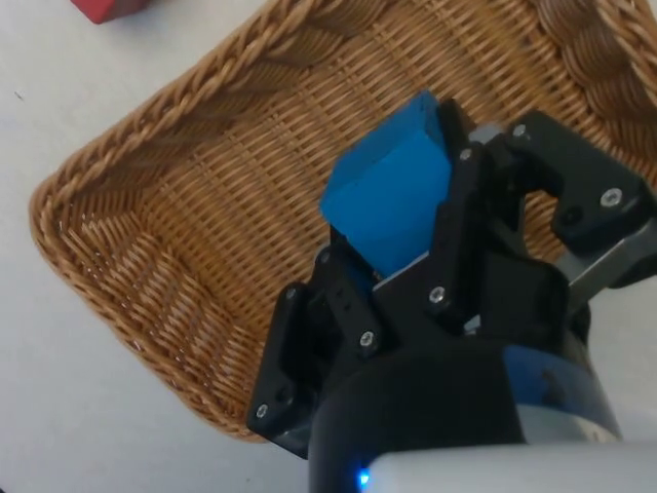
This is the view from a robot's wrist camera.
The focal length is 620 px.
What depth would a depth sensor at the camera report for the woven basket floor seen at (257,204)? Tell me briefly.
Approximately 0.357 m.

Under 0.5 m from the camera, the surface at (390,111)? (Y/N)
Y

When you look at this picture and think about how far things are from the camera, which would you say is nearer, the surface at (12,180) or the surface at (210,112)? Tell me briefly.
the surface at (210,112)

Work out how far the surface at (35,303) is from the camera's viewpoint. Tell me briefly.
Estimated at 0.433 m.

